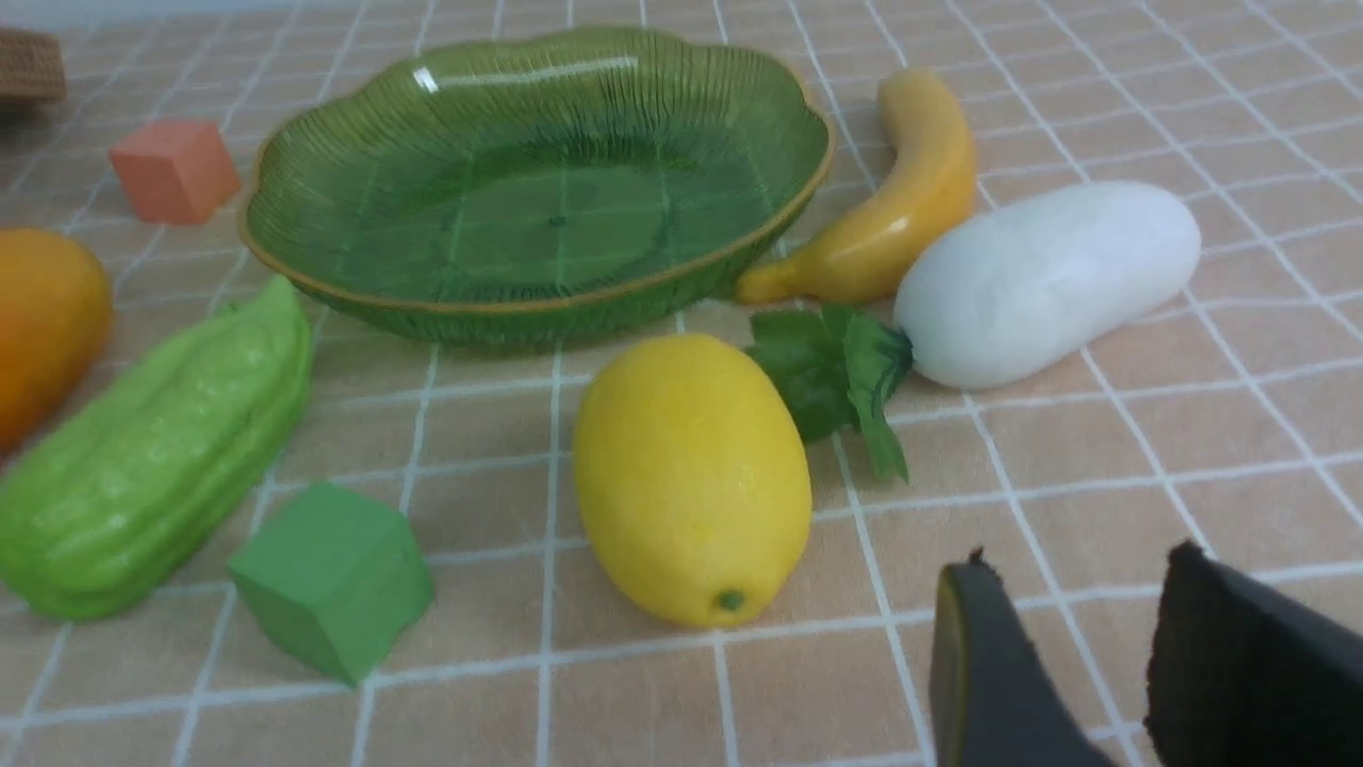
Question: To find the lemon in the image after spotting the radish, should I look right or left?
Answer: Left.

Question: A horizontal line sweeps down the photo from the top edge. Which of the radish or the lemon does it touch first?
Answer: The radish.

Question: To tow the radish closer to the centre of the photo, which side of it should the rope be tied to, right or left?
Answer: Left.

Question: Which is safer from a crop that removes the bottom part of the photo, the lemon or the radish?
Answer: The radish.

